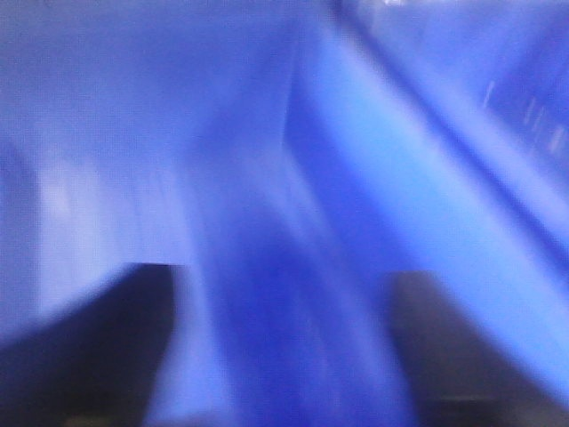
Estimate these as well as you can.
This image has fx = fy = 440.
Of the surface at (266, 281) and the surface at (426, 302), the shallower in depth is the surface at (426, 302).
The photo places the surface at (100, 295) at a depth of 9.2 cm.
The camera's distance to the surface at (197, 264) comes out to 42.4 cm.
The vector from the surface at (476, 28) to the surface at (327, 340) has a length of 39.9 cm.
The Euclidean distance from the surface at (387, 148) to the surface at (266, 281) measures 17.8 cm.
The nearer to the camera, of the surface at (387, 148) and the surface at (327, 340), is the surface at (387, 148).
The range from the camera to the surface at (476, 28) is 51.8 cm.
